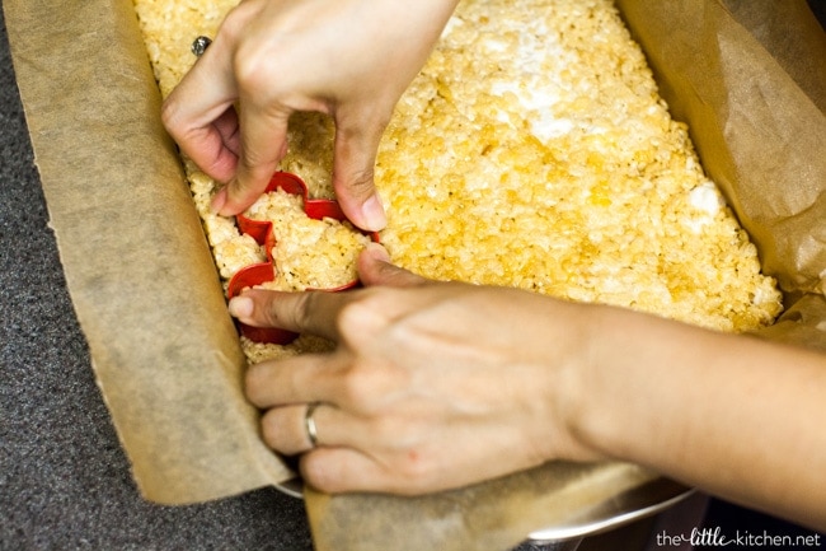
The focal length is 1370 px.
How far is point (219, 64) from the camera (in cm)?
53.7
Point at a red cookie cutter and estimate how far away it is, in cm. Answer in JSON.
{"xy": [270, 242], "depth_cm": 59.4}
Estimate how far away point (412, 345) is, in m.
0.48
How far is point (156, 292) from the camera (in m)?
0.54
